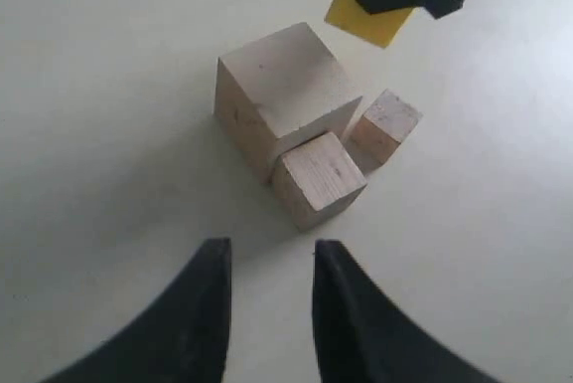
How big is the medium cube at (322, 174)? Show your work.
Real size ~ 6.5 cm
Opposite edges: (282, 201), (351, 157)
Size in the image = sqrt((351 - 282)**2 + (201 - 157)**2) = 82 px
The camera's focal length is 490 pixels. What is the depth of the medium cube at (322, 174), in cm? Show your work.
Depth = focal length * real size / size in the image = 490 * 6.5 / 82 = 38.8 cm
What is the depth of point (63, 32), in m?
0.448
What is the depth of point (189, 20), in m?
0.476
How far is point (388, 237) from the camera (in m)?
0.400
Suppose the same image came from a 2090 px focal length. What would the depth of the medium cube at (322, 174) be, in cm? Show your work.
Depth = focal length * real size / size in the image = 2090 * 6.5 / 82 = 165.7 cm
